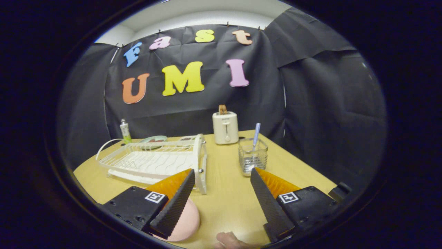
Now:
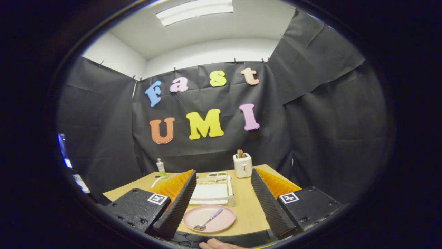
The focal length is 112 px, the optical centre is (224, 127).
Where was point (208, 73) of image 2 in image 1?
[195, 31]
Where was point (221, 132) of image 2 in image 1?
[201, 87]
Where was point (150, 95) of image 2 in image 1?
[128, 56]
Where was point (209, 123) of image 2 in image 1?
[188, 76]
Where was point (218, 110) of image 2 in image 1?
[200, 63]
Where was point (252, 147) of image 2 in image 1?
[238, 107]
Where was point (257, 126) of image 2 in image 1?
[246, 83]
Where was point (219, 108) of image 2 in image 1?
[202, 61]
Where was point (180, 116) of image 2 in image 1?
[156, 71]
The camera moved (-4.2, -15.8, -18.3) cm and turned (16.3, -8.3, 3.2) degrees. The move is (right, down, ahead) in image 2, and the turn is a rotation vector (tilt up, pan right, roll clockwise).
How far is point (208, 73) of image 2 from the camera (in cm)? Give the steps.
Same point in image 1: (195, 31)
Lens distortion: too large to triangulate
Estimated depth ≈ 116.9 cm
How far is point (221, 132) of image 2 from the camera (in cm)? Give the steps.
Same point in image 1: (201, 87)
Lens distortion: too large to triangulate
Estimated depth ≈ 107.6 cm
